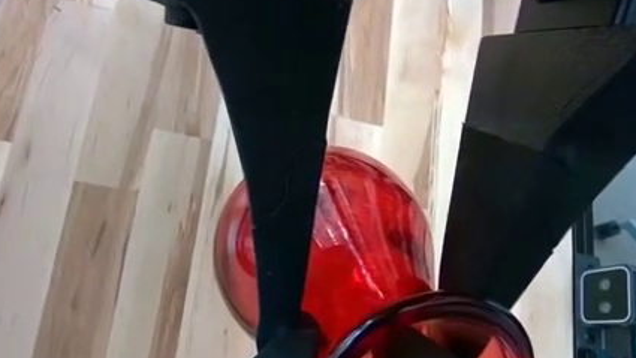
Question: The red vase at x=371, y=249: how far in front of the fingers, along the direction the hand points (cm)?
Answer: 1.4 centimeters.

